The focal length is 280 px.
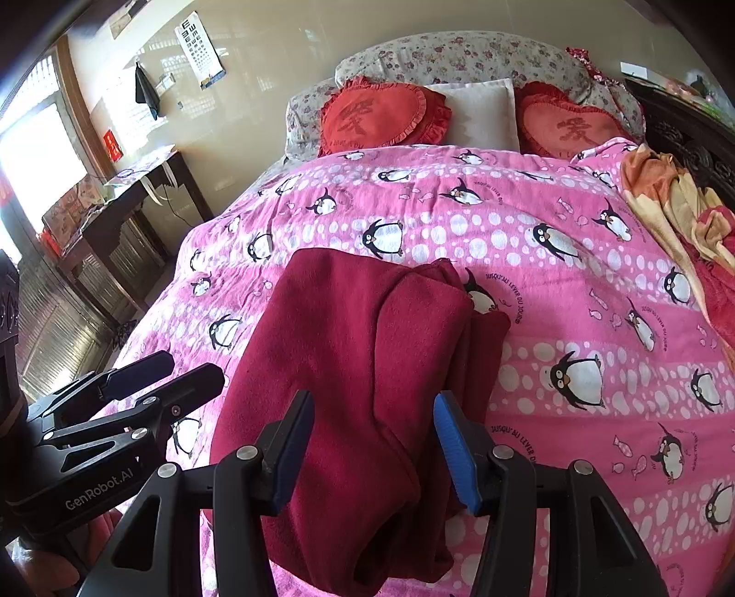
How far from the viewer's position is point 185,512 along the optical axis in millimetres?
52

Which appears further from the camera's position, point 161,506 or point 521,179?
point 521,179

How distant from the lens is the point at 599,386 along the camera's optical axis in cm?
17.2

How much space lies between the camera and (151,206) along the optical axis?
1560 millimetres

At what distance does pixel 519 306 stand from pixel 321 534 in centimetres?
22.7

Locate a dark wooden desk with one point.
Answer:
(123, 197)

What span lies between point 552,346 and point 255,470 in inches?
8.98

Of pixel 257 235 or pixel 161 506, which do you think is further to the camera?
pixel 257 235

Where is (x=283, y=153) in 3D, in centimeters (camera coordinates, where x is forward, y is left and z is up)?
(123.0, 45.0, 90.3)

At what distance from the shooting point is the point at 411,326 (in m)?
0.18

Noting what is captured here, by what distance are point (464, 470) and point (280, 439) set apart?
58mm

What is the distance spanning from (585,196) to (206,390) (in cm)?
40.6

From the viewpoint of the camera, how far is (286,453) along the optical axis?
0.254 ft

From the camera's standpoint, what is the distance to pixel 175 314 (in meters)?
0.35

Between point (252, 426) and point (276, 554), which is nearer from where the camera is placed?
point (276, 554)

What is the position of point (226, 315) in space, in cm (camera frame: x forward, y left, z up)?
(34.1, 18.9, 1.4)

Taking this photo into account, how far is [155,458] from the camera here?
0.07 m

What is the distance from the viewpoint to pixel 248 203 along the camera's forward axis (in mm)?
586
